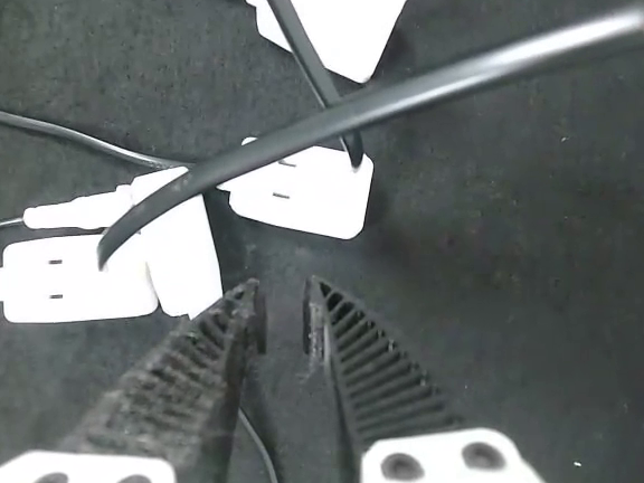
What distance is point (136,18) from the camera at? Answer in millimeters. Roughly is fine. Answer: 193mm
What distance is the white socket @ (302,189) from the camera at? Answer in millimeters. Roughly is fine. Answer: 170mm
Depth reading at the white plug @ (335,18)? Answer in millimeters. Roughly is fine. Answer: 170mm
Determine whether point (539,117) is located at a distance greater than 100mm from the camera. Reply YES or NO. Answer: YES
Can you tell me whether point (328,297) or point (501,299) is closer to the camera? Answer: point (328,297)
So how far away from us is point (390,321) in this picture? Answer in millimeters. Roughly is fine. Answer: 194mm
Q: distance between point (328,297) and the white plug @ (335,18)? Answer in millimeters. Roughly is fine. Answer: 101mm
